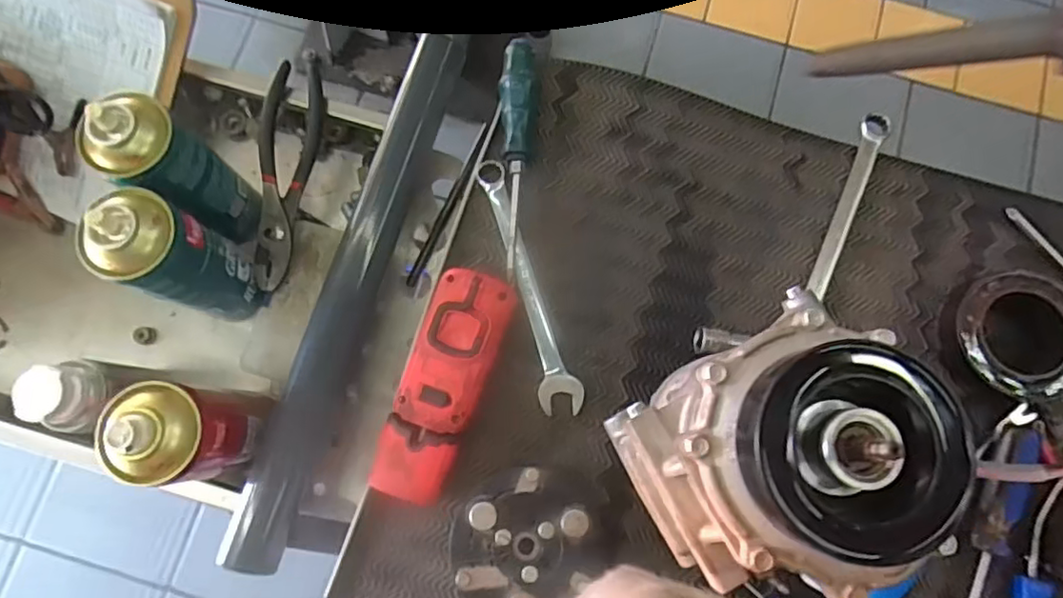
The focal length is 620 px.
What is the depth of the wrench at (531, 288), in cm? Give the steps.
Edges: (501, 162), (571, 413)
Real size parallel to the image plane ≈ 19.7 cm
Apparent size = √((571 − 501)² + (413 − 162)²) = 261 px
Distance = focal length × real size / apparent size = 620 × 19.7 / 261 = 46.8 cm
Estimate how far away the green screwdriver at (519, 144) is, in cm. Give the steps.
Edges: (511, 39), (510, 280)
Real size parallel to the image plane ≈ 18.6 cm
Apparent size = √((511 − 510)² + (280 − 39)²) = 241 px
Distance = focal length × real size / apparent size = 620 × 18.6 / 241 = 47.9 cm
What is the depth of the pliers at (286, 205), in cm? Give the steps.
Edges: (289, 61), (267, 291)
Real size parallel to the image plane ≈ 19.9 cm
Apparent size = √((289 − 267)² + (291 − 61)²) = 231 px
Distance = focal length × real size / apparent size = 620 × 19.9 / 231 = 53.4 cm
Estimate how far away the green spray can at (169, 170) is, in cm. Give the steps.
Edges: (81, 115), (261, 202)
Real size parallel to the image plane ≈ 15.3 cm
Apparent size = √((261 − 81)² + (202 − 115)²) = 200 px
Distance = focal length × real size / apparent size = 620 × 15.3 / 200 = 47.4 cm
